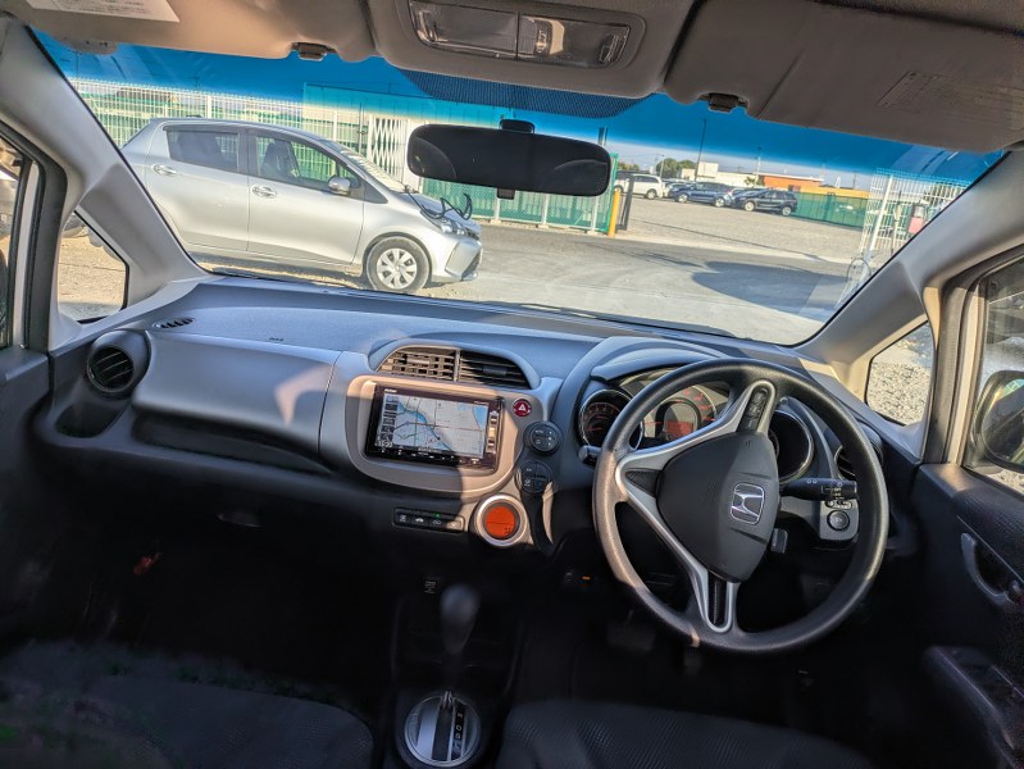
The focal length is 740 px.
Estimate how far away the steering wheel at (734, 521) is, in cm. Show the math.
Edges: (591, 510), (890, 510)
True size: about 38.8 cm
Apparent size = 890 - 591 = 299 px
Depth = focal length * true size / apparent size = 740 * 38.8 / 299 = 96.0 cm
